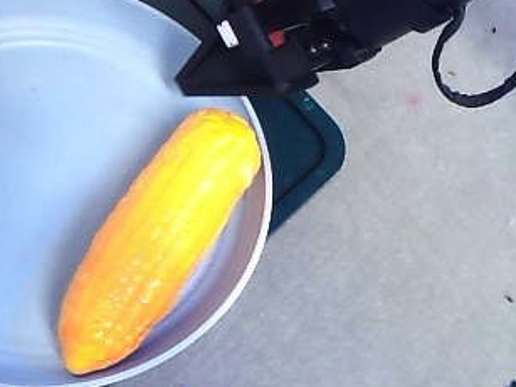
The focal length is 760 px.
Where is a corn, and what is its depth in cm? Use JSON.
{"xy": [175, 209], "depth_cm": 33.9}
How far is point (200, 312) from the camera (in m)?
0.350
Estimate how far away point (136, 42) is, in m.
0.400
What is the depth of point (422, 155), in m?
0.462
